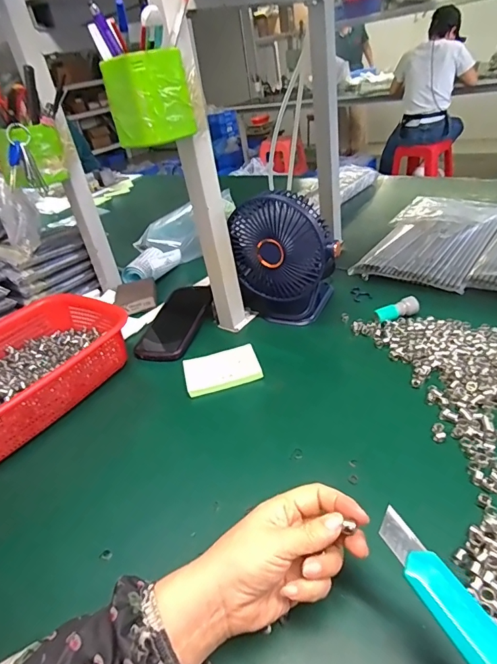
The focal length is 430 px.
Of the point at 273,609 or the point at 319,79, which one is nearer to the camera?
the point at 273,609

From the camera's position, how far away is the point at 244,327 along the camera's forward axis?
662 mm

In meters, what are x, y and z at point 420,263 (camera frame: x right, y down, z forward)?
(0.285, -0.114, 0.706)

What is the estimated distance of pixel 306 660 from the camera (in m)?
0.285

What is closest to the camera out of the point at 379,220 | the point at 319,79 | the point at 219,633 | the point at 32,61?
the point at 219,633

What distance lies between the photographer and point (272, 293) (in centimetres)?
62.2

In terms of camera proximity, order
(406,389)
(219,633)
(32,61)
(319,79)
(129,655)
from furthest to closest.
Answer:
(319,79), (32,61), (406,389), (219,633), (129,655)

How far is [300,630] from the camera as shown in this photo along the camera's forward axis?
0.985 feet

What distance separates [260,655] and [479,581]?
16.3 centimetres

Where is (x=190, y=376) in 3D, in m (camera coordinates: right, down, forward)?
(-0.075, 0.058, 0.553)

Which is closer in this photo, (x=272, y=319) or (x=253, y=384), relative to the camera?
(x=253, y=384)

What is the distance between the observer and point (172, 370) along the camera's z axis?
23.14 inches

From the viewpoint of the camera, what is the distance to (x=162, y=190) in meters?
1.799

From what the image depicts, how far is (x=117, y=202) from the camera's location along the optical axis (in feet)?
5.776

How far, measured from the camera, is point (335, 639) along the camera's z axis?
11.48 inches

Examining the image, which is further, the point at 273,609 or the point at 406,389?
the point at 406,389

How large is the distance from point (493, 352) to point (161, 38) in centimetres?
50.1

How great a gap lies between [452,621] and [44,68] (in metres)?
0.819

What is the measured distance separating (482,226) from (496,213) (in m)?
0.076

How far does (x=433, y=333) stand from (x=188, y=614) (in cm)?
44.0

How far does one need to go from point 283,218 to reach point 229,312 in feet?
0.526

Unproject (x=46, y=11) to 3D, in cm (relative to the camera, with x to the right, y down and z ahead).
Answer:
(-29.5, -46.8, 62.4)

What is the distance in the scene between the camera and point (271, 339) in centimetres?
62.9
